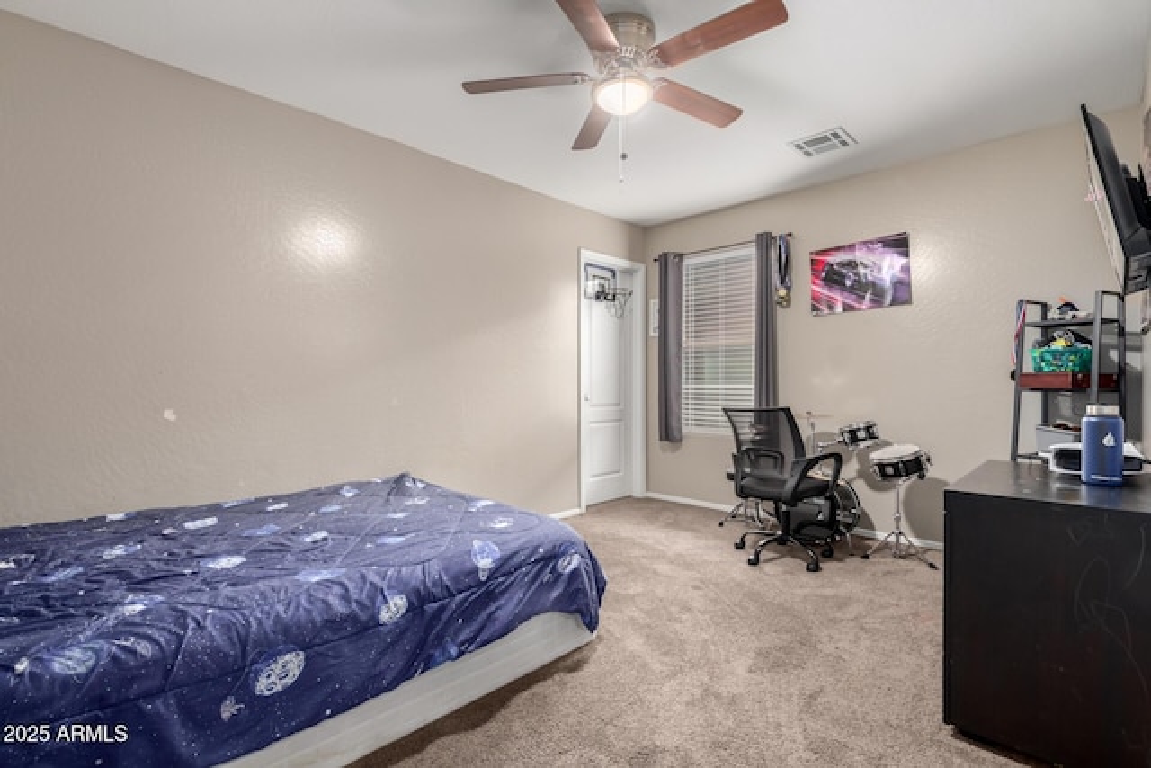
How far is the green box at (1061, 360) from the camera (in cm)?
279.2
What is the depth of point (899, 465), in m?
3.23
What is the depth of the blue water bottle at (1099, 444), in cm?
162.1
